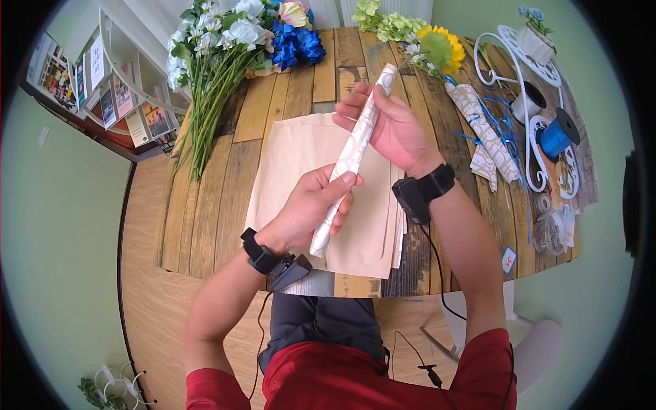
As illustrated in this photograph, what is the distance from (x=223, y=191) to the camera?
0.44 m

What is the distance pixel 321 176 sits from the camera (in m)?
0.28

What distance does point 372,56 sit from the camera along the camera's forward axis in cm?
47.0

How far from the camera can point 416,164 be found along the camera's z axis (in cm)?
26.1

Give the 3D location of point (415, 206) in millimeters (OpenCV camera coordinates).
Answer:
(131, 5, 264)

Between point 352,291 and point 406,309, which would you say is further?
point 406,309

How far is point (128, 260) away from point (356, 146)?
224.0 cm

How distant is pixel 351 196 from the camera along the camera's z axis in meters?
0.28

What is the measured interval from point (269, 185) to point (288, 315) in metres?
0.40

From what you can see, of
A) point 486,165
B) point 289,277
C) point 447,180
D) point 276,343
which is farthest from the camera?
point 276,343

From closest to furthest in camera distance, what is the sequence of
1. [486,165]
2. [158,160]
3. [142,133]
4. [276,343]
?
[486,165], [276,343], [142,133], [158,160]

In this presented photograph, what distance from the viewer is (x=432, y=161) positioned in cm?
25.0

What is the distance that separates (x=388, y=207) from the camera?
0.35 metres

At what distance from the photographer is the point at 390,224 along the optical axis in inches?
13.34

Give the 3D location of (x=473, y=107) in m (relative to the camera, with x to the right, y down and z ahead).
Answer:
(0.346, -0.214, 0.340)

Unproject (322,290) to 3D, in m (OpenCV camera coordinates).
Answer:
(0.007, 0.152, 0.344)

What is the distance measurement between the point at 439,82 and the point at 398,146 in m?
0.34

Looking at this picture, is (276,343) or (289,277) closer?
(289,277)

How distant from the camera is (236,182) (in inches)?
17.10

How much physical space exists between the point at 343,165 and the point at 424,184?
11.5 centimetres

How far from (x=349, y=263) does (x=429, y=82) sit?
0.47m

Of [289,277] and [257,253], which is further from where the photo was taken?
[289,277]

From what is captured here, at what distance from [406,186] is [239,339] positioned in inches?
50.21
